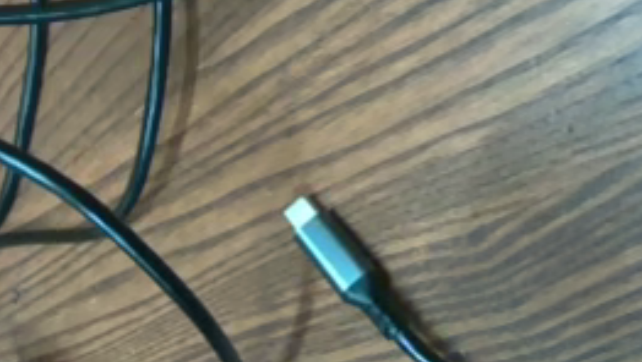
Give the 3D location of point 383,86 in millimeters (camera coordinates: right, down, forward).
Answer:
(15, -23, 192)

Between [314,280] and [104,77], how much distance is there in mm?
97

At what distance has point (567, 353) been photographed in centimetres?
17.5

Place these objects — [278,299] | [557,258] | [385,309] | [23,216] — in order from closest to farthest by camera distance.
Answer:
1. [557,258]
2. [385,309]
3. [278,299]
4. [23,216]

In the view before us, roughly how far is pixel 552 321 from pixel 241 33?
110 mm

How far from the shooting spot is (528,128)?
17.1 centimetres

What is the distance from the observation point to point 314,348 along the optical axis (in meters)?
0.220

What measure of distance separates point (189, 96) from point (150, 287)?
2.61 inches

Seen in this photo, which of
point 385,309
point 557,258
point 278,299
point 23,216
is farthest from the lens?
point 23,216

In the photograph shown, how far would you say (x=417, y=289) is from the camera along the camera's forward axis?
0.196 m

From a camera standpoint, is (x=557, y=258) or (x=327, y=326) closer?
(x=557, y=258)

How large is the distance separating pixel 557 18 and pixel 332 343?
10.5 centimetres

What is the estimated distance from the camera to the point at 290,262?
220 mm

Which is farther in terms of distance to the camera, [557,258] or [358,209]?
[358,209]

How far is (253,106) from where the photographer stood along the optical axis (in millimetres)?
218

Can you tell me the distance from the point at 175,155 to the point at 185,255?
31 mm

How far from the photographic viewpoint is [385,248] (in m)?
0.200

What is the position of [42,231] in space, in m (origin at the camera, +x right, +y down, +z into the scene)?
(-0.099, 0.018, 0.288)

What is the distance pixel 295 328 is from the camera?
8.78 inches

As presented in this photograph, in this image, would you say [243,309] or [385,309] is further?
[243,309]

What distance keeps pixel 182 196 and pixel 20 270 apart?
9.7cm

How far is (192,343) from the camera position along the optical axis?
25.1cm

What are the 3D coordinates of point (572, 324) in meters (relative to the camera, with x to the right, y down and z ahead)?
(0.056, 0.032, 0.173)
